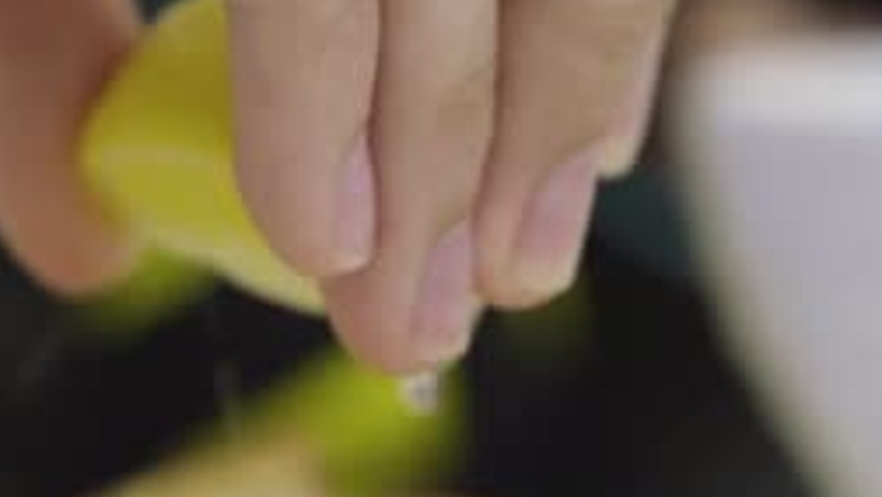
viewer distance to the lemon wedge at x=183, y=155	456mm
